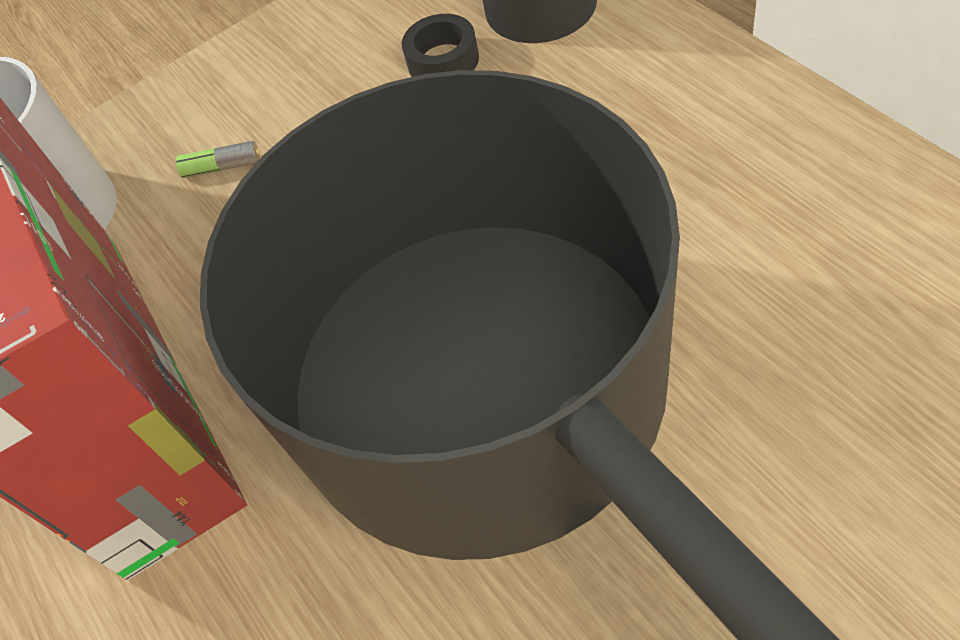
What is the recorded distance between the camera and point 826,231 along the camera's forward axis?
0.494 metres

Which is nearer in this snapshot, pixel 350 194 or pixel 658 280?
pixel 658 280

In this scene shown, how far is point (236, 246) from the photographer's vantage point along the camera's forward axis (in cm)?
42.1

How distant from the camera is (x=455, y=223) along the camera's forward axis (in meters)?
0.523

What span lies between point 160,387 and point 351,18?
1.124 feet

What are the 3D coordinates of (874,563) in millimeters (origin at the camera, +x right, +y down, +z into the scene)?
(169, 104, 398)

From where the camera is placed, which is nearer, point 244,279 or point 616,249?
point 244,279

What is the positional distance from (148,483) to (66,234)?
4.63 inches

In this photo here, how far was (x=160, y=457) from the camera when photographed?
0.396 metres

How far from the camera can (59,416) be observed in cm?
34.7

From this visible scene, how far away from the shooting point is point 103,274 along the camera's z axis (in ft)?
1.481

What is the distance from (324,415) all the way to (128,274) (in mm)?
161

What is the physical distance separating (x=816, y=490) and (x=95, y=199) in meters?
0.439

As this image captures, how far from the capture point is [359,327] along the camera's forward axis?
50.2cm

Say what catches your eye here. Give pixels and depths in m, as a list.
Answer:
- pot (473, 327): 0.491 m
- battery (217, 159): 0.579 m

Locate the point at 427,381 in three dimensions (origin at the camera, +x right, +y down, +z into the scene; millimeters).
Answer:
(-27, 32, 477)

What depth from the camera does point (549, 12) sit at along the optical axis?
589mm

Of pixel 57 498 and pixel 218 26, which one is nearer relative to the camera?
pixel 57 498
